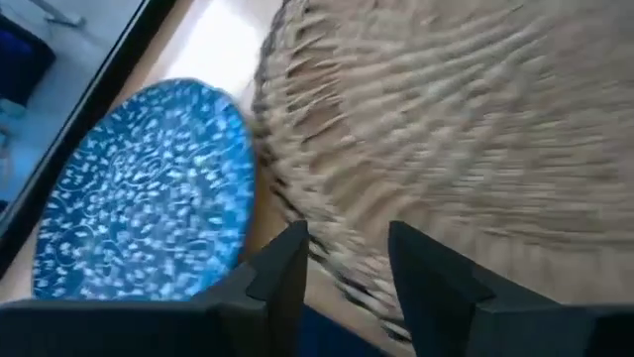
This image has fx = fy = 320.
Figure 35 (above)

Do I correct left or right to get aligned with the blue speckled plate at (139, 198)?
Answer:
left
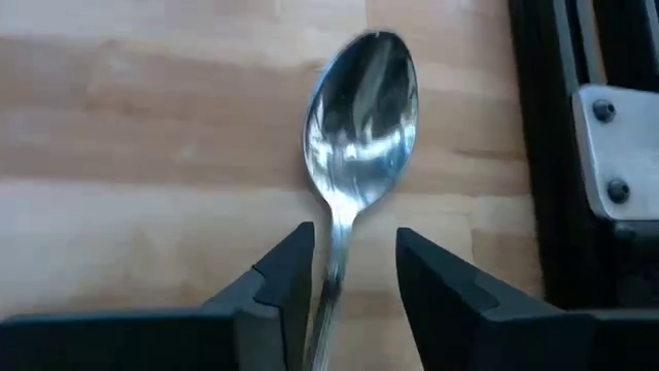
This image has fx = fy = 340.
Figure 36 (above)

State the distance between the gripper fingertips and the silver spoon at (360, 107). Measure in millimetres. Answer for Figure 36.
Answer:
46
